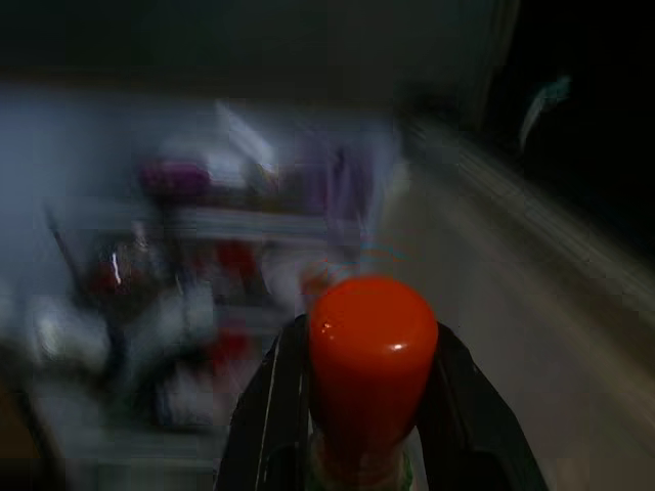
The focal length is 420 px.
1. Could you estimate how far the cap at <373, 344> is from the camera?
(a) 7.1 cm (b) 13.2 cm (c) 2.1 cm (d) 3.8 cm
(a)
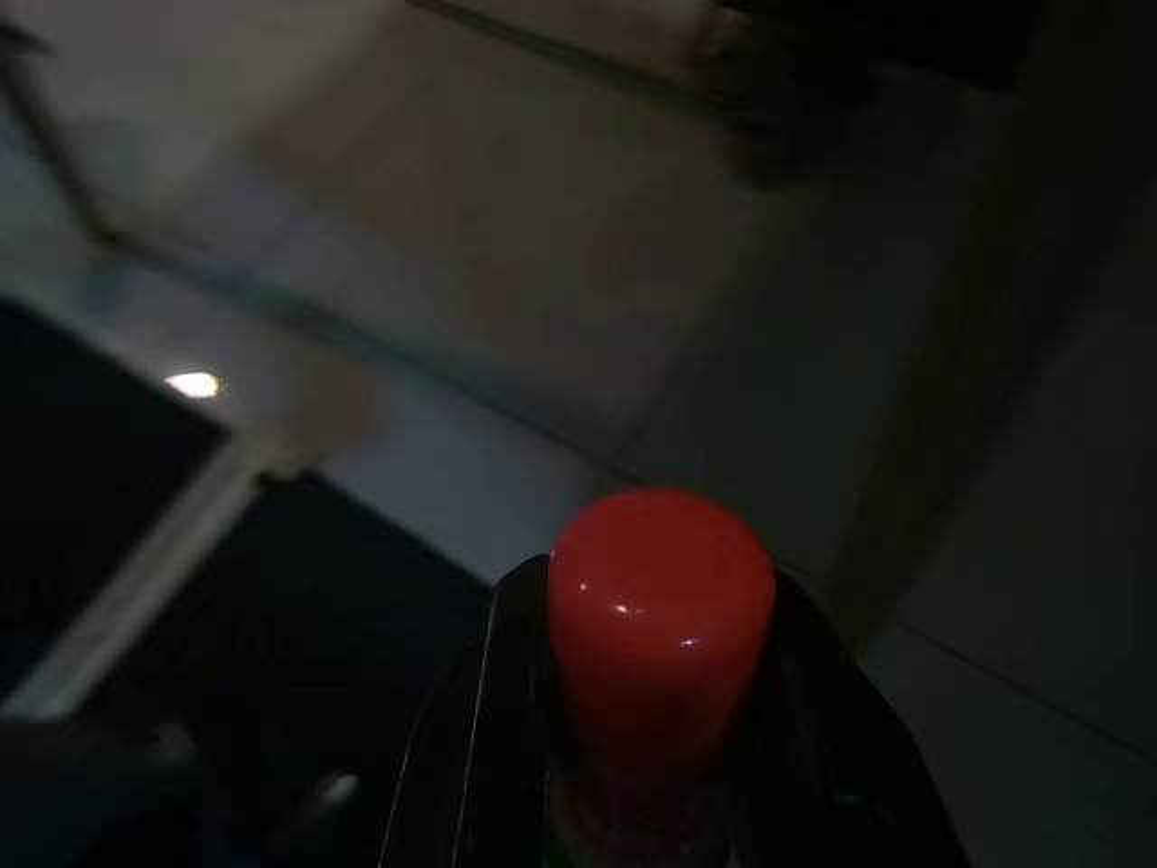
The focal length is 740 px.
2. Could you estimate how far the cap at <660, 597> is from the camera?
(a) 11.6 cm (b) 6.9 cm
(b)
